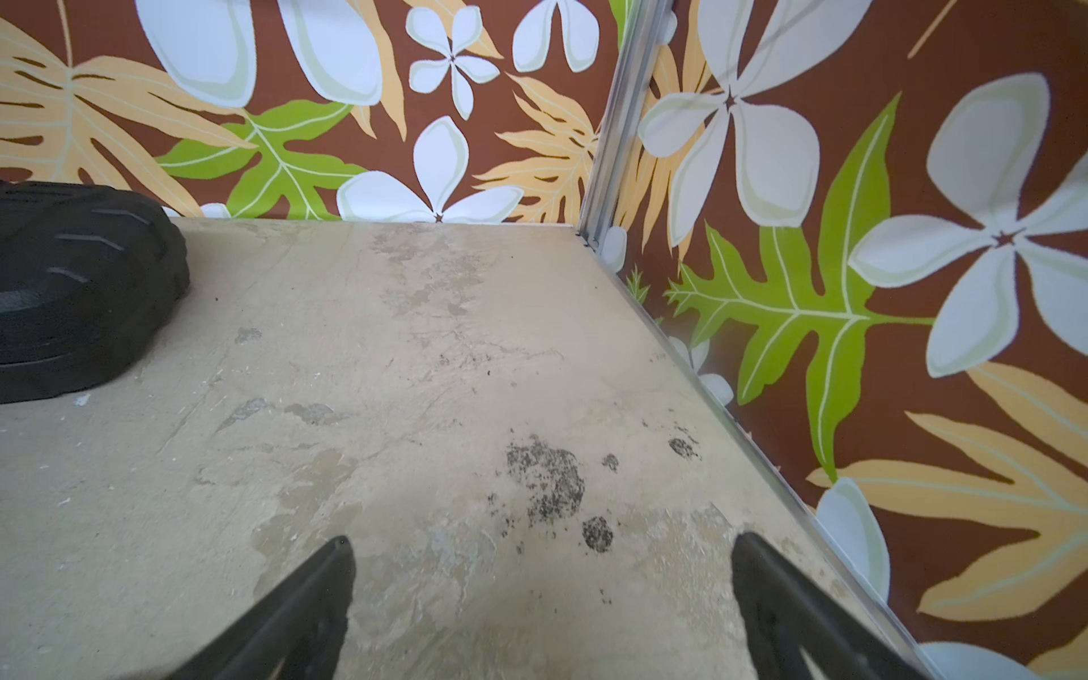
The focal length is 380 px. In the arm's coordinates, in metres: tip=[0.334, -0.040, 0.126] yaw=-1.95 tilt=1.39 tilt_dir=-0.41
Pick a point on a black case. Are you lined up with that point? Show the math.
Black case: at (92, 246)
Going straight down, the gripper lands: below the picture
Error right in the picture ≈ -0.264 m
Error up in the picture ≈ 0.161 m
Picture right, in the arm's axes = (cos(yaw), sin(yaw)) = (cos(-1.95), sin(-1.95)) = (-0.370, -0.929)
Picture up, in the arm's axes = (-sin(yaw), cos(yaw)) = (0.929, -0.370)
Move = error right · picture right + error up · picture up = -0.264 · (-0.370, -0.929) + 0.161 · (0.929, -0.370) = (0.247, 0.186) m
Target = tip + move = (0.334, -0.040) + (0.247, 0.186) = (0.581, 0.146) m
Length of the move = √(0.247² + 0.186²) = 0.309 m
Lined up (within 0.02 m)? 0.309 ≥ 0.02, so no
